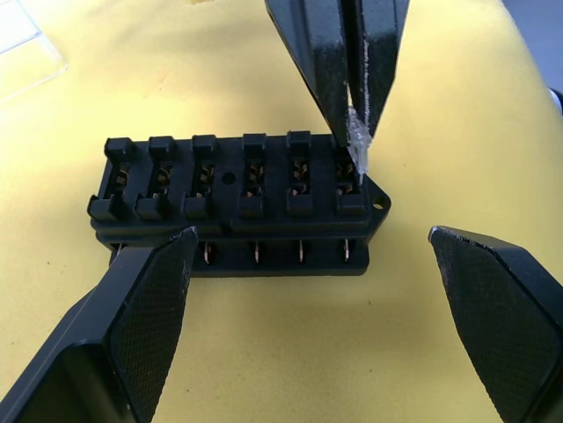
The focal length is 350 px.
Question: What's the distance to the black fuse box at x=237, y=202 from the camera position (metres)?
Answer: about 0.106 m

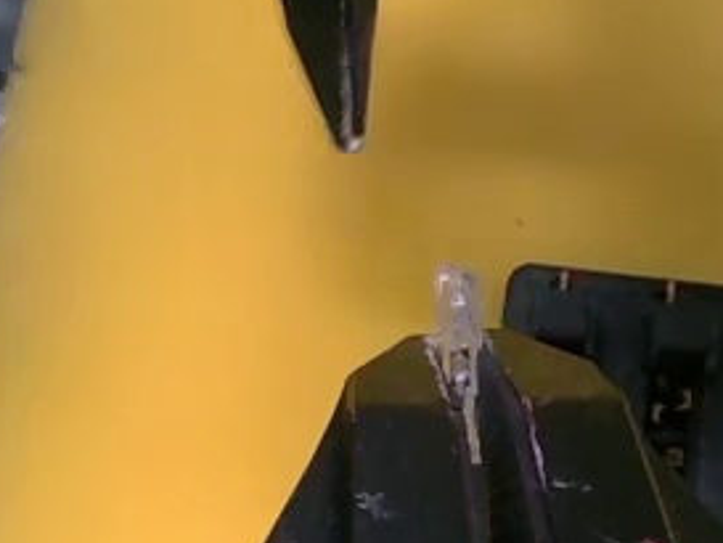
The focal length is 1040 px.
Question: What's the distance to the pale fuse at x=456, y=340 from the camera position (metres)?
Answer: about 0.097 m

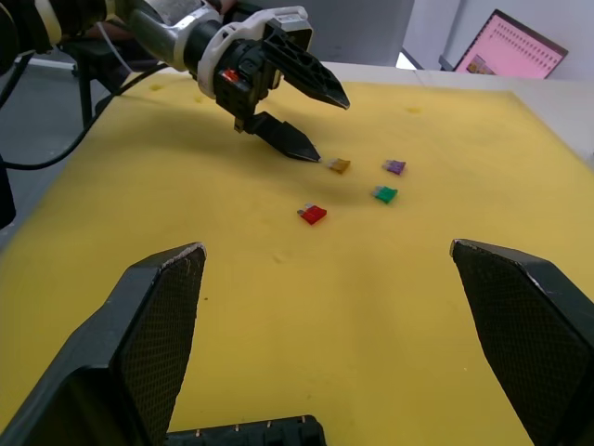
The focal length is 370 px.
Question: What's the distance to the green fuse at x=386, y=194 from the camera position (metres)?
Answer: about 0.303 m

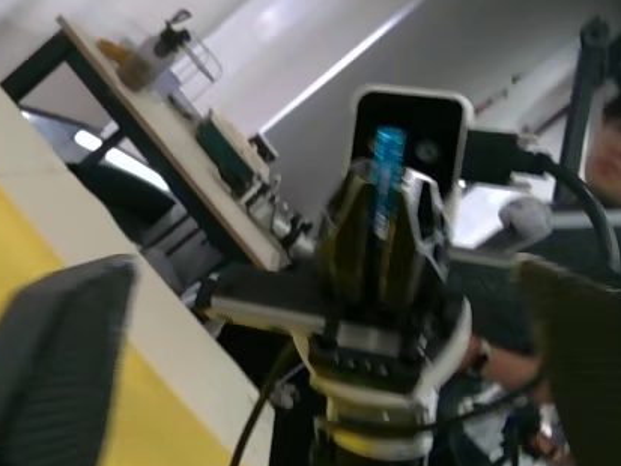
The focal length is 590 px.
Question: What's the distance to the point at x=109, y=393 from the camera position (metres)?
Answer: about 0.089 m

